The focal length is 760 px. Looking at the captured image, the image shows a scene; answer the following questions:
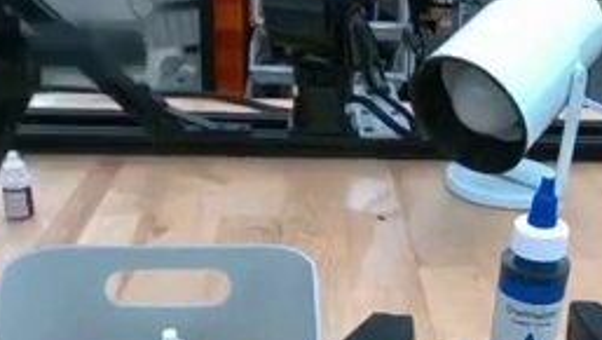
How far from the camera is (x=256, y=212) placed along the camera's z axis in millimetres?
572

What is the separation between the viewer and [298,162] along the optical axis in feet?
2.17

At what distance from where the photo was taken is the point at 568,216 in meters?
0.56

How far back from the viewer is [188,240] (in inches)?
20.92

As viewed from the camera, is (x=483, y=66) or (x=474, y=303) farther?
(x=483, y=66)

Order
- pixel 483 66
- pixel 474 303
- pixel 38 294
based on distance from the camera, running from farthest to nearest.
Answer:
pixel 483 66, pixel 474 303, pixel 38 294

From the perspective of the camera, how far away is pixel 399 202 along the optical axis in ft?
1.92

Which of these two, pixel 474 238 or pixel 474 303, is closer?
pixel 474 303

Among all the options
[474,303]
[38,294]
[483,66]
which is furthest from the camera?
[483,66]

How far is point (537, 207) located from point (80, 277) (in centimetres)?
21.2

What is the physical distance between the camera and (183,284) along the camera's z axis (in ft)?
1.54

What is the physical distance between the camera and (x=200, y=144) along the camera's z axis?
678 mm

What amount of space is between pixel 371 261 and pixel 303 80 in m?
0.23

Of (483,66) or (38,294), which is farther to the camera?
(483,66)

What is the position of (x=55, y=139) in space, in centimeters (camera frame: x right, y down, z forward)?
(-20.2, -2.5, 67.6)

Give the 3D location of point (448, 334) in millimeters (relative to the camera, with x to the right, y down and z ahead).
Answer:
(84, 93, 420)

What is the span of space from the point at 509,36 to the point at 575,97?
2.78 inches

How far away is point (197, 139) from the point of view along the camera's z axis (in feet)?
2.22

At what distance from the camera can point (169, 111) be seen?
2.228ft

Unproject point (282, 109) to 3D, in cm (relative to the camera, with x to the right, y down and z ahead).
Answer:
(-1.5, -5.8, 74.3)

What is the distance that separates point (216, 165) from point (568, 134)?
0.29 m

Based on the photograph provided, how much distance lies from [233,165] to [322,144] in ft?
0.26

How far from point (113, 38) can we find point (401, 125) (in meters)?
0.37
